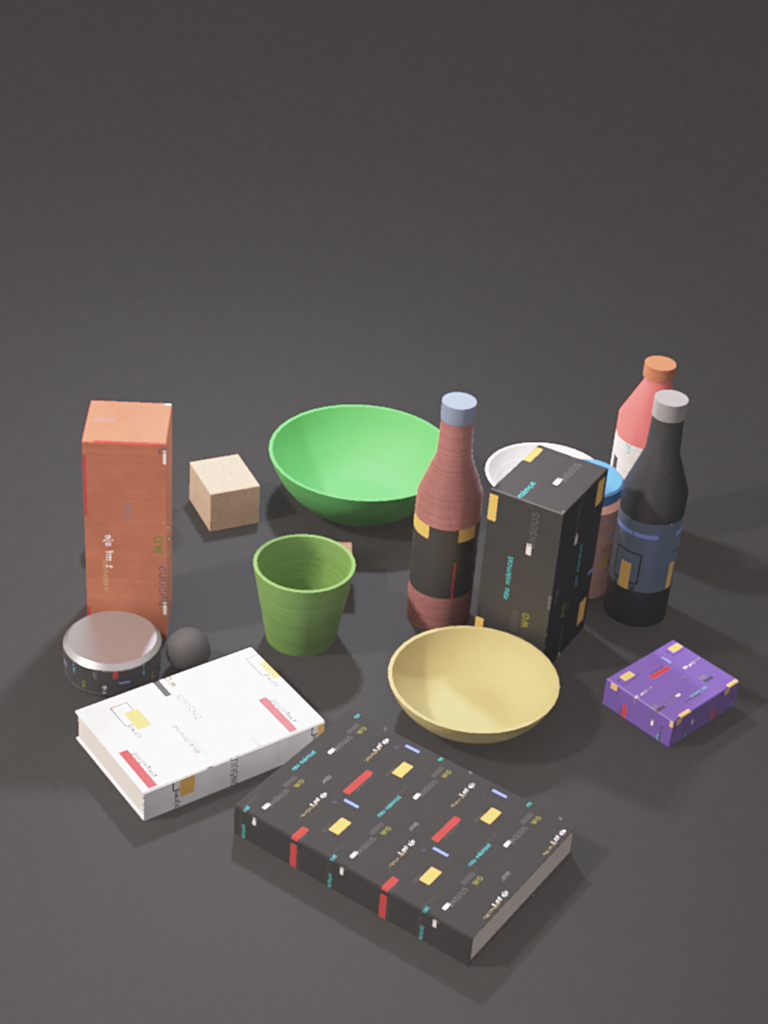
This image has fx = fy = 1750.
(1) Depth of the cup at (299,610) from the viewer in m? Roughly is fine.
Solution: 1.5 m
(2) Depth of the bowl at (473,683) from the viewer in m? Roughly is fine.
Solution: 1.6 m
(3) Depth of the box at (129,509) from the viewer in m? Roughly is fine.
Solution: 1.5 m
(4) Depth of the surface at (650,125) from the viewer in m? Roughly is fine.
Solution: 2.8 m
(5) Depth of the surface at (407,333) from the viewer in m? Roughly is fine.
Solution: 2.1 m
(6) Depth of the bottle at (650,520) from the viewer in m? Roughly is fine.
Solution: 1.6 m
